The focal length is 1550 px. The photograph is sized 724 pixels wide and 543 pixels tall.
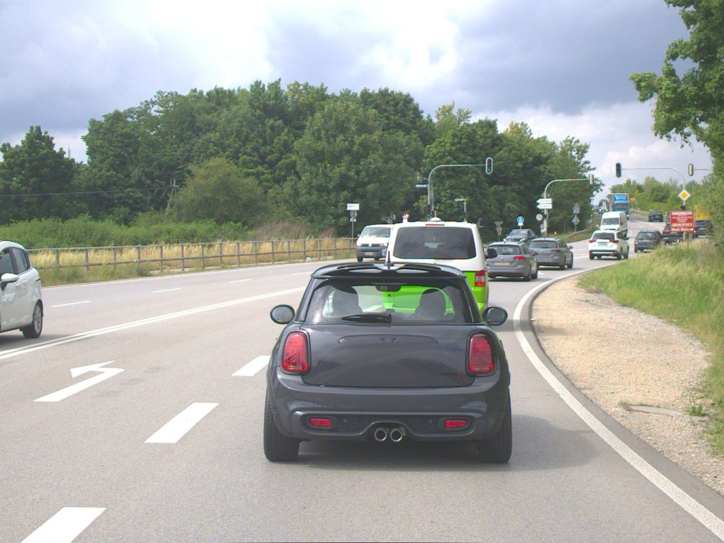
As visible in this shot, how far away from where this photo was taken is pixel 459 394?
33.1 feet

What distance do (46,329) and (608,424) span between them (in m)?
14.9

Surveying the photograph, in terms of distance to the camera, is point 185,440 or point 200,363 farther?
point 200,363

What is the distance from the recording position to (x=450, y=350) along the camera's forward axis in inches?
394

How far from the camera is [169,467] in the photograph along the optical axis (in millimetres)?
10790

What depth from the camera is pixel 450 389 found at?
10.1m

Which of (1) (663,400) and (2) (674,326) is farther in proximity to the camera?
(2) (674,326)

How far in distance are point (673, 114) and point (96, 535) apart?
20058 mm

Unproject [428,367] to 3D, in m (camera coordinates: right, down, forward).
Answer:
(0.43, 0.62, 10.14)

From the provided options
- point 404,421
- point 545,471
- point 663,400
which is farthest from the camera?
point 663,400

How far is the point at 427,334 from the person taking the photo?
1023 centimetres

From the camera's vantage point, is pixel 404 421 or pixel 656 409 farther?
pixel 656 409

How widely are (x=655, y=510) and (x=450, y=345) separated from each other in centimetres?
181

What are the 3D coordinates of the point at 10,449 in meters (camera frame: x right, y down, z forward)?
(-2.62, 1.32, 11.53)

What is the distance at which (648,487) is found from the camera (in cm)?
1014

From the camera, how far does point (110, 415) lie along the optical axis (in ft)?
45.5

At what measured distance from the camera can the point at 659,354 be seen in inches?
946

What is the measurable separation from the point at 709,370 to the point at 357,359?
12.7m

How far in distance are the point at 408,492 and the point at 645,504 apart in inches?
57.7

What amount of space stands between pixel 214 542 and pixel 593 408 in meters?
7.37

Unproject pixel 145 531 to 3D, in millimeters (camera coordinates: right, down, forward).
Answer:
(-1167, 1388, 8340)

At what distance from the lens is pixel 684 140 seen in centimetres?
2669

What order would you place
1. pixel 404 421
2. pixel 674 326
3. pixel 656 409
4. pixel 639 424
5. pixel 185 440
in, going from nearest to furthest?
pixel 404 421 < pixel 185 440 < pixel 639 424 < pixel 656 409 < pixel 674 326
